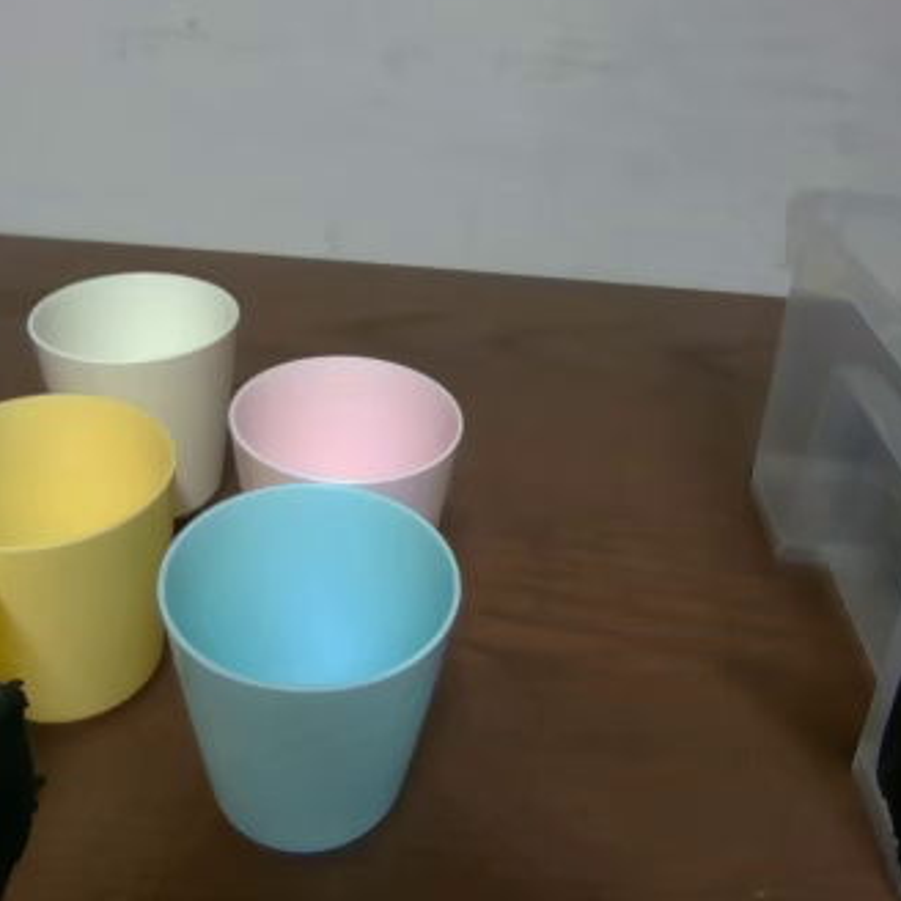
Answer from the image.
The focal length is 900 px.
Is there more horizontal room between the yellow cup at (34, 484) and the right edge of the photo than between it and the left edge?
Yes.
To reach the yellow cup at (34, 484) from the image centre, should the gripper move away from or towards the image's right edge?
Away from.
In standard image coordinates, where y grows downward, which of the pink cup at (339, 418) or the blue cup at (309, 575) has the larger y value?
The blue cup.
